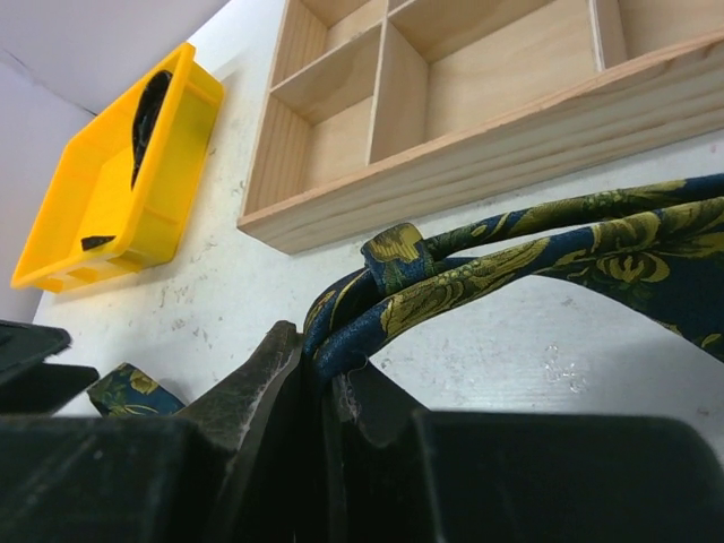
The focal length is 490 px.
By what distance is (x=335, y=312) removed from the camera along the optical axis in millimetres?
110

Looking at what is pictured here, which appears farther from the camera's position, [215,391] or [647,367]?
[647,367]

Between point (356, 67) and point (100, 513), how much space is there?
34.0cm

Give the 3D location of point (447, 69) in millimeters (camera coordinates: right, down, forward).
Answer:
(53, -126, 311)

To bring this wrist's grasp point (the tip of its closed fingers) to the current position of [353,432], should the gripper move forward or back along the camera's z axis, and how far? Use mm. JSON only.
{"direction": "back", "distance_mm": 79}

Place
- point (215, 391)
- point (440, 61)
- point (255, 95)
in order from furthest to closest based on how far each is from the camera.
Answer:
point (255, 95), point (440, 61), point (215, 391)

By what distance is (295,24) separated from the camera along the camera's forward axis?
1.313 ft

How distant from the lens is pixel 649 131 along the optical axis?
0.205 m

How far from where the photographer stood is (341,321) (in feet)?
0.361

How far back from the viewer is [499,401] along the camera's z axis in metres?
0.218

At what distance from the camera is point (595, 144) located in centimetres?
21.4

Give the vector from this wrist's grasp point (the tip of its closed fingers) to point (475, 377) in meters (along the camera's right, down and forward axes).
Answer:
(0.067, 0.030, 0.080)

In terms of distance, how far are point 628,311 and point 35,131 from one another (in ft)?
3.165

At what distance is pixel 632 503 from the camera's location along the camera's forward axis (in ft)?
0.103

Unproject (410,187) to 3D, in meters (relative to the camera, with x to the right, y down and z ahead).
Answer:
(0.024, -0.044, 0.258)

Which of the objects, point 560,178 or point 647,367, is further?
point 560,178

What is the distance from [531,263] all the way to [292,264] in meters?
0.254

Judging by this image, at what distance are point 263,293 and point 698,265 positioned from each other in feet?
0.914

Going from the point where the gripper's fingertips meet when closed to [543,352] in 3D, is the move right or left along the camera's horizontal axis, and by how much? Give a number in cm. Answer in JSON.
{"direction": "right", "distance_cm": 9.2}

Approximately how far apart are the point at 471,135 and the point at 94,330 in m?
0.502

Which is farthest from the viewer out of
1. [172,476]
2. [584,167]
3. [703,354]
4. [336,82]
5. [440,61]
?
[336,82]

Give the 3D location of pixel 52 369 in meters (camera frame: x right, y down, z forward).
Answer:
(-0.251, 0.080, 0.377)

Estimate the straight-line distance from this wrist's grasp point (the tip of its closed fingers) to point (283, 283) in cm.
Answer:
20.2

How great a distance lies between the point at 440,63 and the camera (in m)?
0.317

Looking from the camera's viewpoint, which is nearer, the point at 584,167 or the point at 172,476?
the point at 172,476

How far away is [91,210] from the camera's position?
715 millimetres

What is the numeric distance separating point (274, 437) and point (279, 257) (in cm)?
29.0
